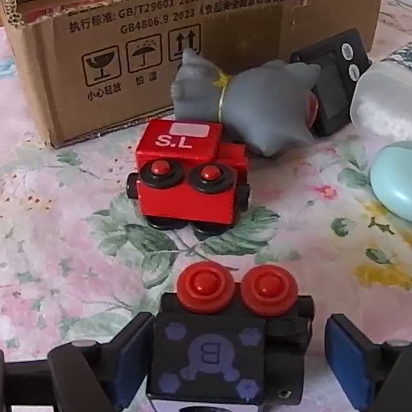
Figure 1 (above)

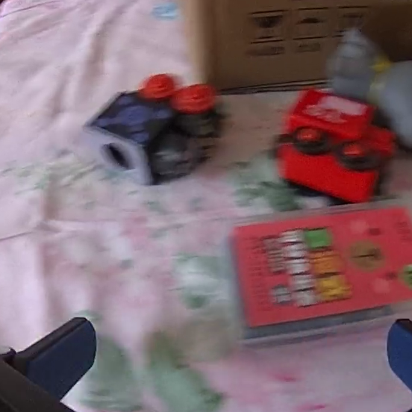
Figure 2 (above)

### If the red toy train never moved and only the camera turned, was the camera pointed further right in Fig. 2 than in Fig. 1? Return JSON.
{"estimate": "no"}

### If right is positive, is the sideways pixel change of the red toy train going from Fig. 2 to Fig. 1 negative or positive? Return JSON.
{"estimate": "negative"}

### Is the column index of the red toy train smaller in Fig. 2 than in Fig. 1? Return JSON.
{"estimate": "no"}

